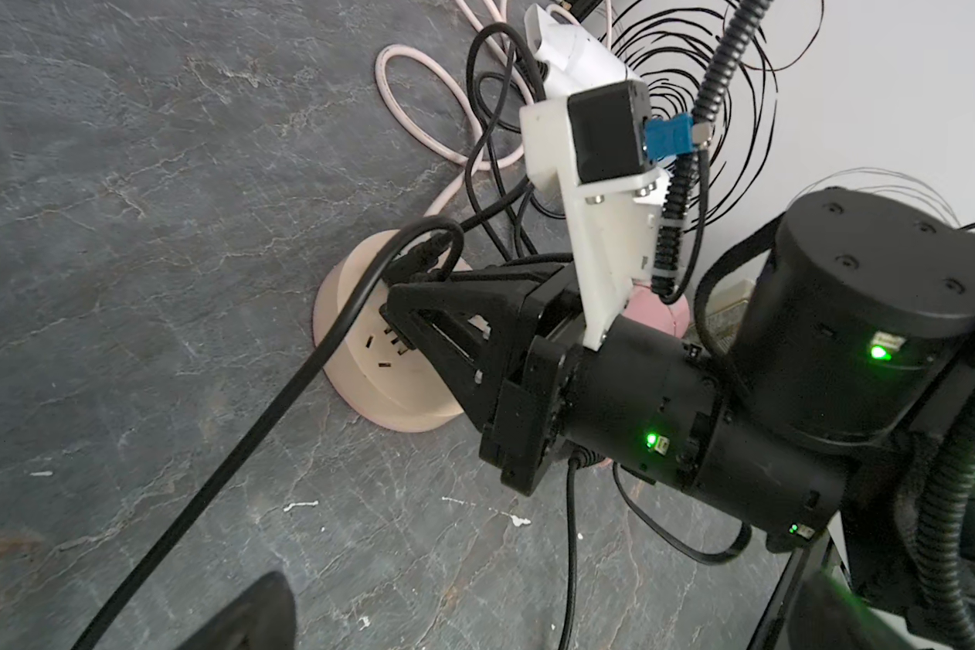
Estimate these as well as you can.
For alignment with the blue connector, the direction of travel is right.
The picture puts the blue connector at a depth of 189 millimetres.
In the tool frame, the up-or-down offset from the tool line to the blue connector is 52 millimetres up.
